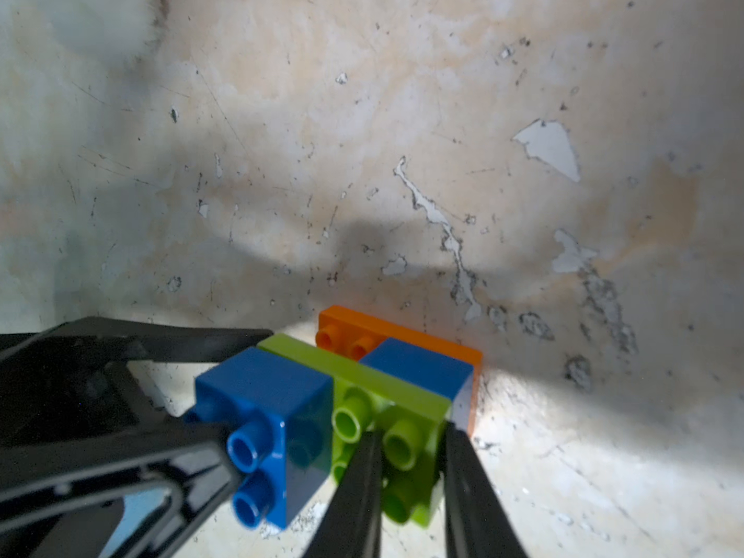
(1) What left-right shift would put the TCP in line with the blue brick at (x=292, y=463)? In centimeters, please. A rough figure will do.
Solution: I'd say 3 centimeters to the left.
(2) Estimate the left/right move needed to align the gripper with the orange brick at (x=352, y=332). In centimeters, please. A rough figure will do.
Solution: My estimate is 2 centimeters to the left.
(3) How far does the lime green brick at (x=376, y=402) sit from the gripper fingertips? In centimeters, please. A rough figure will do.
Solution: Close to 2 centimeters.
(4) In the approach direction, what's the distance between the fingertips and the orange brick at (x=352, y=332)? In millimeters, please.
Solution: The orange brick at (x=352, y=332) is 33 millimeters ahead.
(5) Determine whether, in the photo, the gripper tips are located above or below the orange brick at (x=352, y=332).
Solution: In the photo, the gripper tips are below the orange brick at (x=352, y=332).
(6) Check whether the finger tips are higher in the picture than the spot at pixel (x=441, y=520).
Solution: Yes.
